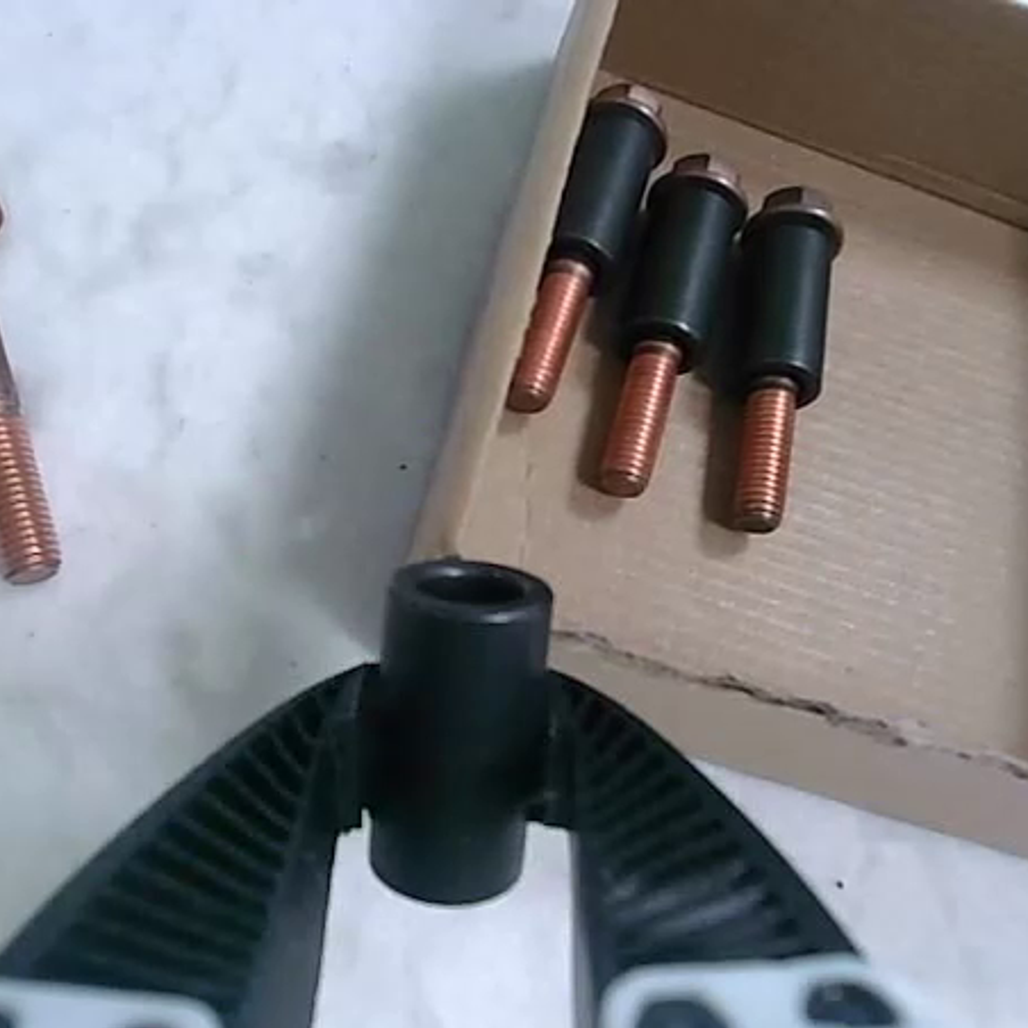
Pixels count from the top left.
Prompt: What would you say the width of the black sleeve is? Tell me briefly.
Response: Best guess: 2.1 centimetres.

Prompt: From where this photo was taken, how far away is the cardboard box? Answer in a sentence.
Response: That's 21.6 centimetres.

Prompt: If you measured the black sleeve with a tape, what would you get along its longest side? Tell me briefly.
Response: Best guess, 4.2 centimetres.

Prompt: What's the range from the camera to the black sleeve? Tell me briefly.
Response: About 11.5 centimetres.

